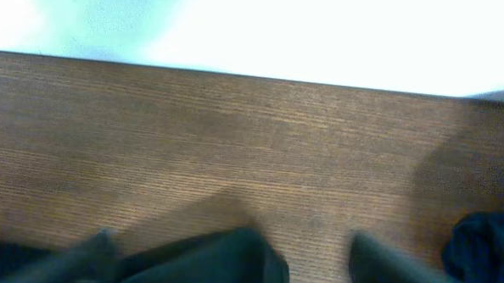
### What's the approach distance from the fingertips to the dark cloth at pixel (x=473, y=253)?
42 mm

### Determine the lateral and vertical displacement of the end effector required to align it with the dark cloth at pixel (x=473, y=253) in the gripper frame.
135 mm right; 49 mm down

